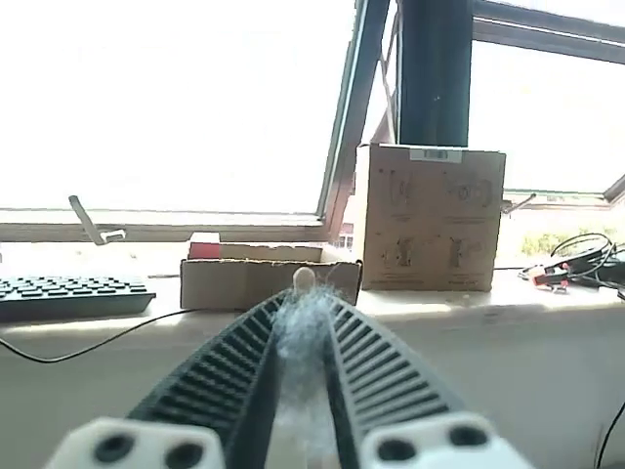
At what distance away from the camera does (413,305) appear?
0.52 metres

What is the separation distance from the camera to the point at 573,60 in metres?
1.04

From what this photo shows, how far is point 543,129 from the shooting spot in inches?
42.06

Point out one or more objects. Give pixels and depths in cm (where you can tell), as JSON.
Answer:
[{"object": "window", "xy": [177, 98]}, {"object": "cardboard box", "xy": [431, 219], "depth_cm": 56.8}, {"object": "wooden chopstick", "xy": [306, 278]}, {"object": "keyboard", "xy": [67, 293], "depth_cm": 40.0}]

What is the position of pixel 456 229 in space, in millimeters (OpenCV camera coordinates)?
(188, -6, 575)

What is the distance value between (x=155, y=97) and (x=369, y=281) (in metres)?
0.48

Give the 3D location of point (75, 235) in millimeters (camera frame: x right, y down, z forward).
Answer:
(-403, 4, 755)

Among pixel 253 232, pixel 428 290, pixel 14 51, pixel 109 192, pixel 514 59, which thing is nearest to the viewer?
pixel 428 290

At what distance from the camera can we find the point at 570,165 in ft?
3.69

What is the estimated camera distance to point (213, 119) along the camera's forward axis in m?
0.79

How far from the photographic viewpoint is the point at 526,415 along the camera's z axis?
0.60 metres

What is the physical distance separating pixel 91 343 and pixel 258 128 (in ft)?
1.74

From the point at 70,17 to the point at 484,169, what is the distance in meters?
0.64

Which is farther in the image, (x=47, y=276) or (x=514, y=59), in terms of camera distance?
(x=514, y=59)

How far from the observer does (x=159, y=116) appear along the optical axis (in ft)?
2.49

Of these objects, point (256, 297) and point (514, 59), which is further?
point (514, 59)

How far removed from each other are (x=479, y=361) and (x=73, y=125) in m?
0.71

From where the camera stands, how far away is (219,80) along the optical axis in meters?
0.77
